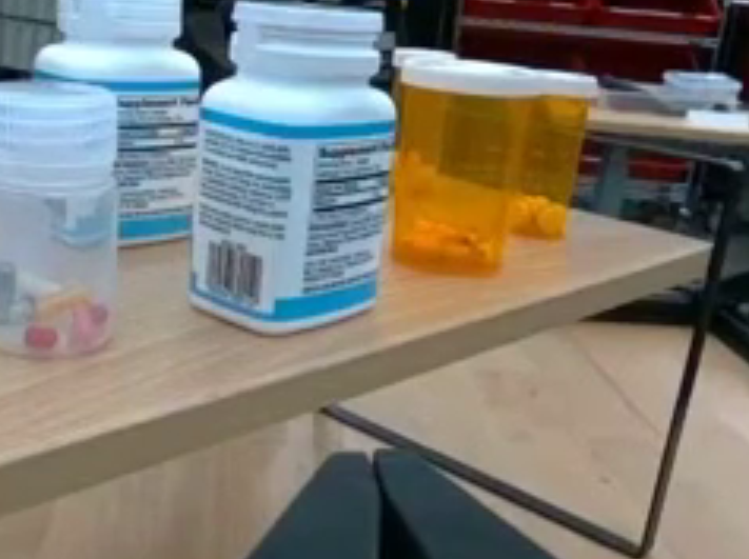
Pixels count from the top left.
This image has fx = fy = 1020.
Operator: distance camera the bottle @ x=295, y=121
A rough figure will do.
Robot: Approximately 25 cm
Operator: What's the actual width across the bottle @ x=295, y=121? A rough figure will do.
Robot: Approximately 5 cm
Operator: In the real world, how long is the bottle @ x=295, y=121? A rough figure will do.
Robot: Approximately 8 cm
